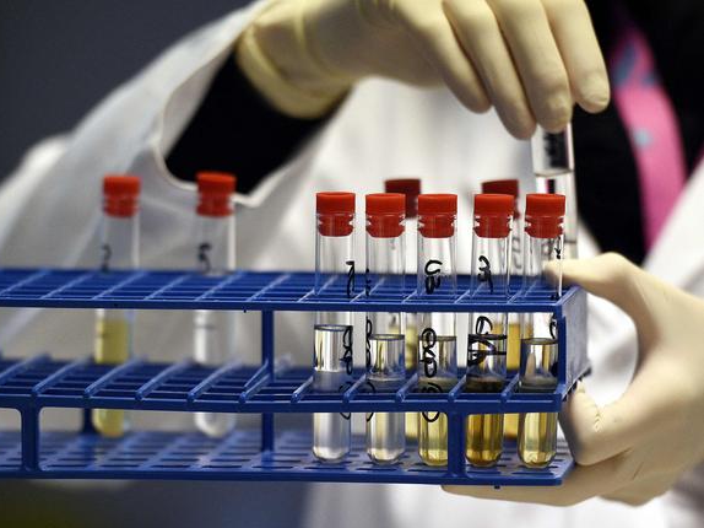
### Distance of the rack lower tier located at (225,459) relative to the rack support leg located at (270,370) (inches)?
1.8 in.

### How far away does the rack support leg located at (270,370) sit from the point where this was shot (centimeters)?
81.7 cm.

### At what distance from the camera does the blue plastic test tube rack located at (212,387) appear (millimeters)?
788 mm.

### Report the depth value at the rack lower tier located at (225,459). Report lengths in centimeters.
79.5 cm.

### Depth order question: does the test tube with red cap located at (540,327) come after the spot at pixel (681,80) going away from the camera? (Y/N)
N.

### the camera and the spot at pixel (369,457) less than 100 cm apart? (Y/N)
Y.

